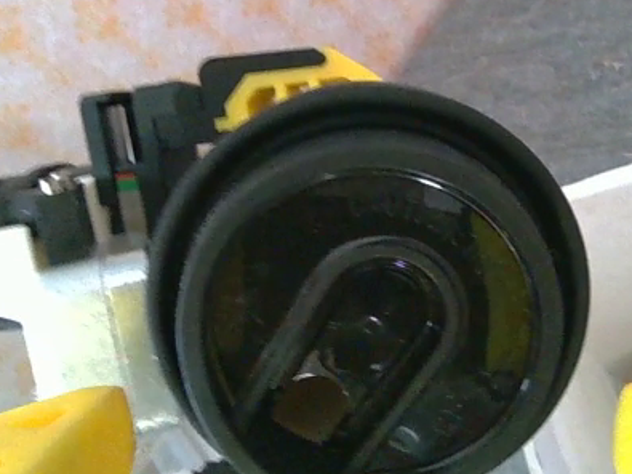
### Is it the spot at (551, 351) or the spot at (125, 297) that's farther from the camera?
the spot at (125, 297)

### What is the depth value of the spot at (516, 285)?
~114mm

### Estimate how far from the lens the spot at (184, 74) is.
~716mm

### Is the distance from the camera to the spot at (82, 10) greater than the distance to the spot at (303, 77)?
yes

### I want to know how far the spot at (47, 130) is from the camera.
~657mm

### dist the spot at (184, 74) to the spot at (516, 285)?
~660mm

